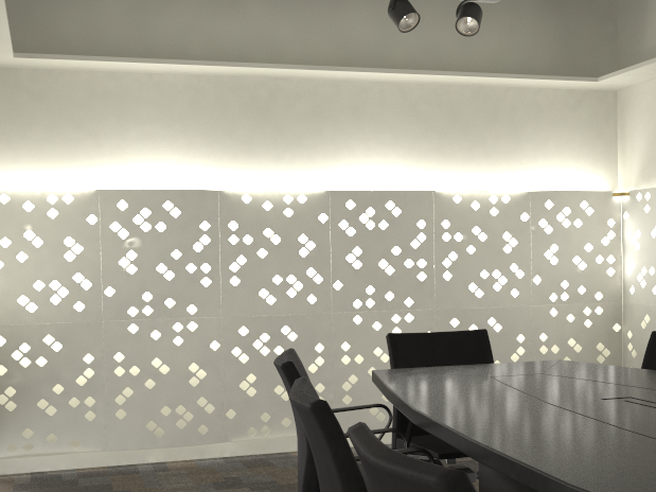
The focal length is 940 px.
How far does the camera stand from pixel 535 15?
555cm

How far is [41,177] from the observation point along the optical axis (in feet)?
15.5

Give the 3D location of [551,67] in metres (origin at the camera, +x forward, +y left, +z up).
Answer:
(5.57, -1.31, 1.04)

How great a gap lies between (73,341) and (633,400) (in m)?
3.01

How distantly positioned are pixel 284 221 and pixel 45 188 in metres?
1.22

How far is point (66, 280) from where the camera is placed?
4615mm

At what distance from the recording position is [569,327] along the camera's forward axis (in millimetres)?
5427

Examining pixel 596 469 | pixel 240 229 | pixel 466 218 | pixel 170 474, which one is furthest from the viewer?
pixel 466 218

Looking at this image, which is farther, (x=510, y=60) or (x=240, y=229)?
(x=510, y=60)

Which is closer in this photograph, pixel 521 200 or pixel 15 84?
pixel 15 84

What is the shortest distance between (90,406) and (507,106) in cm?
286

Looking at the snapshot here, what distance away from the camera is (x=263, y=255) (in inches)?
199

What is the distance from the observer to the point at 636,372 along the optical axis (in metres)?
2.98

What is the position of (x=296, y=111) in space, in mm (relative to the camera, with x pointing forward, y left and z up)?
(5123, 171, 721)

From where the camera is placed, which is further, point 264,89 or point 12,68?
point 264,89

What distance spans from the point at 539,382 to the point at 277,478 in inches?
78.5

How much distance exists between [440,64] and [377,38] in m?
0.39

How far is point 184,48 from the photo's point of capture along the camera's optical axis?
16.3ft

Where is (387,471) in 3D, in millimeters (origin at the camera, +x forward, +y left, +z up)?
(1316, -84, -319)

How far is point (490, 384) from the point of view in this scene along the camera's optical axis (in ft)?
9.08

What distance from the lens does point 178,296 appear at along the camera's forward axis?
4.79 m

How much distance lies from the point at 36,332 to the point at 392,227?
1921mm

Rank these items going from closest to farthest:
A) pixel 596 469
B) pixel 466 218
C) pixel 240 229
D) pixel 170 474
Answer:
1. pixel 596 469
2. pixel 170 474
3. pixel 240 229
4. pixel 466 218
